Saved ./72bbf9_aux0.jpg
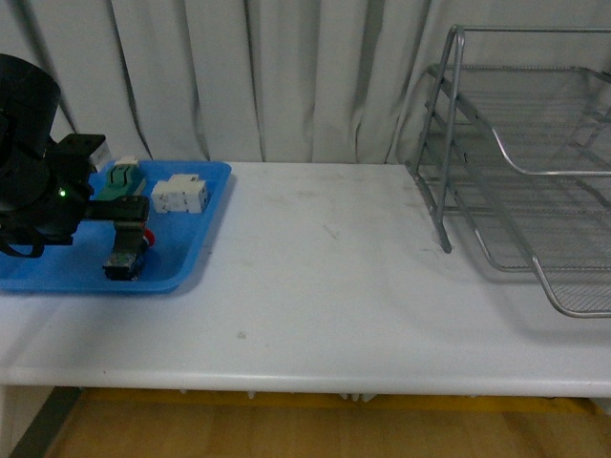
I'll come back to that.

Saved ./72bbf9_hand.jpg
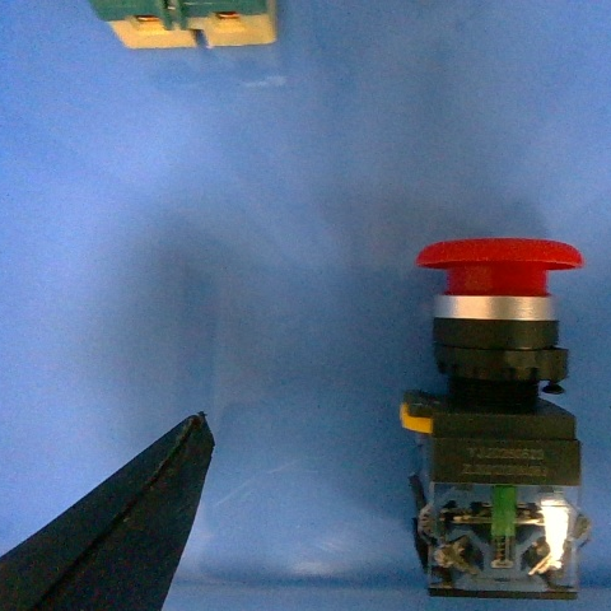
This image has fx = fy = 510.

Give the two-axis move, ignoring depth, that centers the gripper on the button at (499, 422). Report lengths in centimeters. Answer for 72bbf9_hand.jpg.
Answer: right: 2 and down: 0
